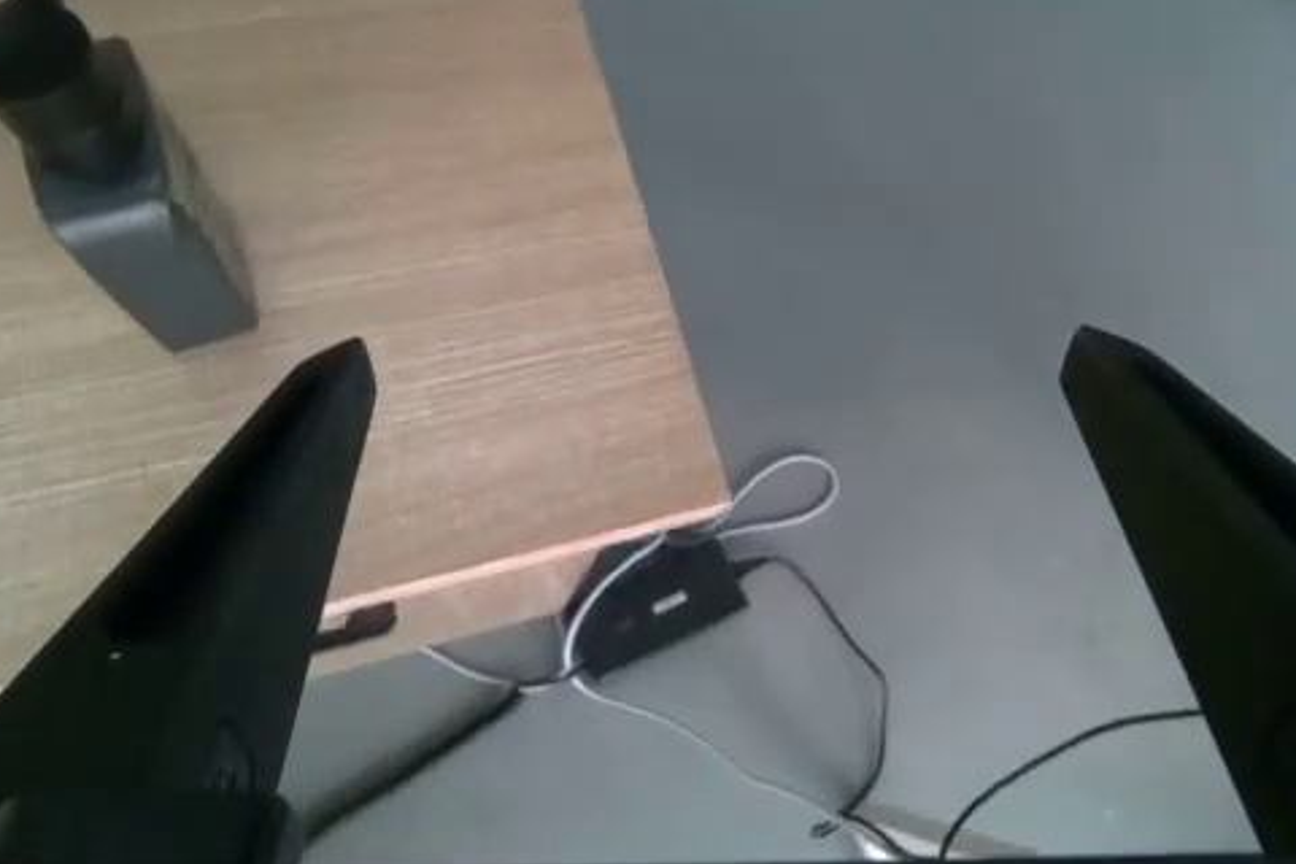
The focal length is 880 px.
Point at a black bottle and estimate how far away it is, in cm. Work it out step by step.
Pixel: (136, 217)
Opposite edges: (36, 200), (169, 122)
Apparent span = √((169 − 36)² + (200 − 122)²) = 154 px
Physical span ≈ 4.1 cm
Depth = focal length × physical span / apparent span = 880 × 4.1 / 154 = 23.4 cm
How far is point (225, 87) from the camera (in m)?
0.36
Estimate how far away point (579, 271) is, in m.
0.37
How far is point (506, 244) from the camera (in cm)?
36.4
